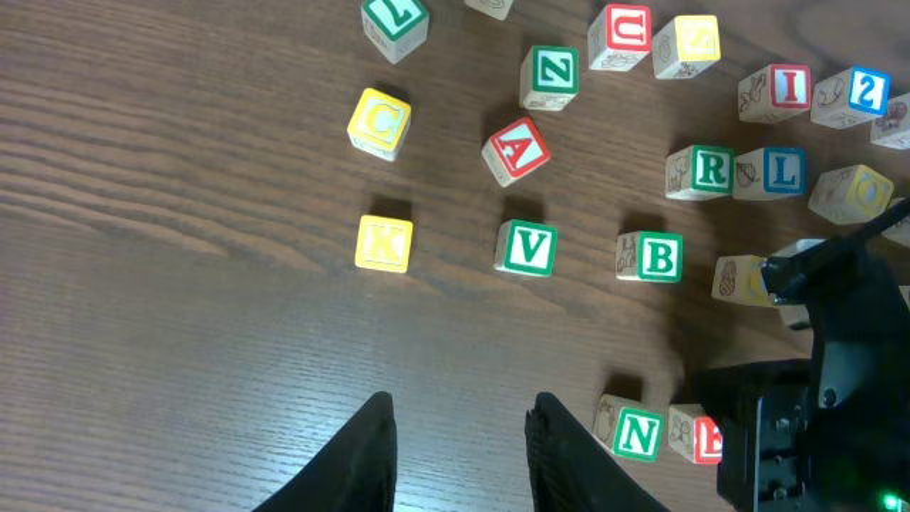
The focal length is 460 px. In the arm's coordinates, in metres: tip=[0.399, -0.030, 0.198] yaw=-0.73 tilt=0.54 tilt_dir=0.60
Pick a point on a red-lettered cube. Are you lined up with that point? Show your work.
Red-lettered cube: pixel (516, 154)
Spot straight below the gripper: (410, 330)
Offset right in the image ≈ 0.061 m
Offset up in the image ≈ 0.108 m
Image right, in the arm's axes = (cos(yaw), sin(yaw)) = (cos(-0.73), sin(-0.73)) = (0.745, -0.667)
Image up, in the arm's axes = (-sin(yaw), cos(yaw)) = (0.667, 0.745)
Move = offset right × image right + offset up × image up = 0.061 × (0.745, -0.667) + 0.108 × (0.667, 0.745) = (0.117, 0.040) m
New position = tip + move = (0.399, -0.030) + (0.117, 0.040) = (0.516, 0.010) m
Distance to move = √(0.117² + 0.040²) = 0.124 m
Lined up (within 0.02 m)? 0.124 ≥ 0.02, so no
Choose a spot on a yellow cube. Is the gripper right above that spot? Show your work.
Yellow cube: pixel (384, 236)
Spot straight below the gripper: (410, 330)
Offset right in the image ≈ -0.017 m
Offset up in the image ≈ 0.056 m
Image right, in the arm's axes = (cos(yaw), sin(yaw)) = (cos(-0.73), sin(-0.73)) = (0.745, -0.667)
Image up, in the arm's axes = (-sin(yaw), cos(yaw)) = (0.667, 0.745)
Move = offset right × image right + offset up × image up = -0.017 × (0.745, -0.667) + 0.056 × (0.667, 0.745) = (0.025, 0.053) m
New position = tip + move = (0.399, -0.030) + (0.025, 0.053) = (0.424, 0.023) m
Distance to move = √(0.025² + 0.053²) = 0.059 m
Lined up (within 0.02 m)? 0.059 ≥ 0.02, so no
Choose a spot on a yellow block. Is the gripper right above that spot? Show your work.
Yellow block: pixel (697, 27)
Spot straight below the gripper: (410, 330)
Offset right in the image ≈ 0.179 m
Offset up in the image ≈ 0.197 m
Image right, in the arm's axes = (cos(yaw), sin(yaw)) = (cos(-0.73), sin(-0.73)) = (0.745, -0.667)
Image up, in the arm's axes = (-sin(yaw), cos(yaw)) = (0.667, 0.745)
Move = offset right × image right + offset up × image up = 0.179 × (0.745, -0.667) + 0.197 × (0.667, 0.745) = (0.265, 0.027) m
New position = tip + move = (0.399, -0.030) + (0.265, 0.027) = (0.664, -0.003) m
Distance to move = √(0.265² + 0.027²) = 0.266 m
Lined up (within 0.02 m)? 0.266 ≥ 0.02, so no
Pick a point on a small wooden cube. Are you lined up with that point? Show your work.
Small wooden cube: pixel (550, 80)
Spot straight below the gripper: (410, 330)
Offset right in the image ≈ 0.082 m
Offset up in the image ≈ 0.155 m
Image right, in the arm's axes = (cos(yaw), sin(yaw)) = (cos(-0.73), sin(-0.73)) = (0.745, -0.667)
Image up, in the arm's axes = (-sin(yaw), cos(yaw)) = (0.667, 0.745)
Move = offset right × image right + offset up × image up = 0.082 × (0.745, -0.667) + 0.155 × (0.667, 0.745) = (0.164, 0.061) m
New position = tip + move = (0.399, -0.030) + (0.164, 0.061) = (0.563, 0.031) m
Distance to move = √(0.164² + 0.061²) = 0.175 m
Lined up (within 0.02 m)? 0.175 ≥ 0.02, so no
